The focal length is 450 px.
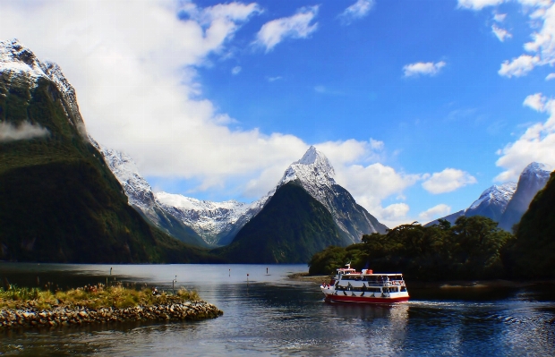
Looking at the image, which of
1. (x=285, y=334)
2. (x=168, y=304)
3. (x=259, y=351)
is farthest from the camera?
(x=168, y=304)

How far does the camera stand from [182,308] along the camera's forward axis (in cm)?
7719

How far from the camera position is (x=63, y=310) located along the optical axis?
68438 mm

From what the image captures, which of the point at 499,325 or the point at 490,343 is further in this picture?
the point at 499,325

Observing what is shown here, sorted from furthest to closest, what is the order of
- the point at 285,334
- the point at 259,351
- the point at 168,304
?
the point at 168,304
the point at 285,334
the point at 259,351

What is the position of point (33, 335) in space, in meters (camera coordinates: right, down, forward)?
(-32.70, 21.00, 60.19)

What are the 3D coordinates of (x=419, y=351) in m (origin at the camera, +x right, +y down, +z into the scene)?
(17.50, 21.31, 55.38)

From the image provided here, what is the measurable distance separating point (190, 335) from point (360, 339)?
23.6 meters

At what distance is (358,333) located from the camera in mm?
67375

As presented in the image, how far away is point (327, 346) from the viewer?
188 feet

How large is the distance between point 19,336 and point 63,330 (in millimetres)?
5966

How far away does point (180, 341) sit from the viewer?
58469mm

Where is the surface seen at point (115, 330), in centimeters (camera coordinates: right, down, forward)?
(-2323, 2188, 6456)

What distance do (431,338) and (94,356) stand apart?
1718 inches

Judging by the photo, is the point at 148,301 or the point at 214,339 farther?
the point at 148,301

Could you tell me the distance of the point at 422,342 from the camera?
198 ft

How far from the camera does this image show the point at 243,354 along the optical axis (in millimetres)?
52531

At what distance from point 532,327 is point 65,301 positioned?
72.6 metres

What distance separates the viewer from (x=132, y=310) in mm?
73062

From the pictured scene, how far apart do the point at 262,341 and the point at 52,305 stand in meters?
33.6

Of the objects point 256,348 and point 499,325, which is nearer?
point 256,348

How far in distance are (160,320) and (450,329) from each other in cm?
4579

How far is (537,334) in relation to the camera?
209 ft
